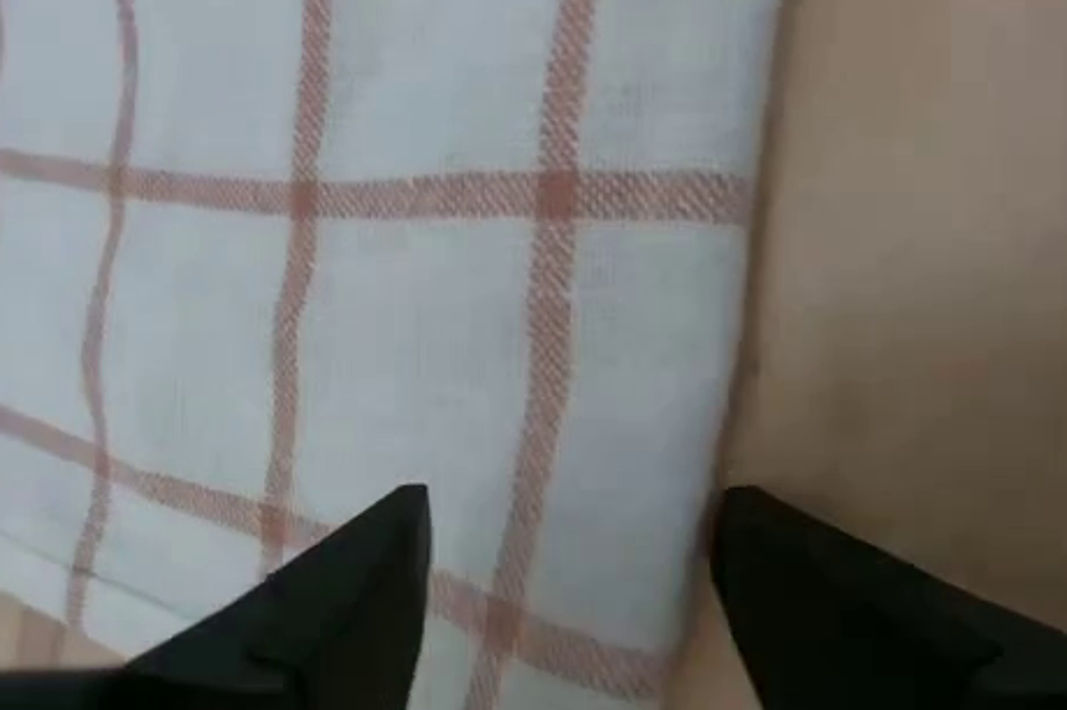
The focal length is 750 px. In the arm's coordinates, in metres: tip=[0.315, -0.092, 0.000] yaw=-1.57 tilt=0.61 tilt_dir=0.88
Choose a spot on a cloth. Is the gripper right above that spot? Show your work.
Cloth: pixel (256, 247)
Where the gripper would land: (607, 517)
Gap right in the image ~ -0.074 m
Gap up in the image ~ 0.051 m
Image right, in the arm's axes = (cos(yaw), sin(yaw)) = (cos(-1.57), sin(-1.57)) = (0.001, -1.000)
Image up, in the arm's axes = (-sin(yaw), cos(yaw)) = (1.000, 0.001)
Move = gap right * image right + gap up * image up = -0.074 * (0.001, -1.000) + 0.051 * (1.000, 0.001) = (0.051, 0.074) m
Goal = tip + move = (0.315, -0.092) + (0.051, 0.074) = (0.366, -0.018) m
Distance to move = sqrt(0.051**2 + 0.074**2) = 0.090 m
Lined up (within 0.02 m)? 0.090 >= 0.02, so no
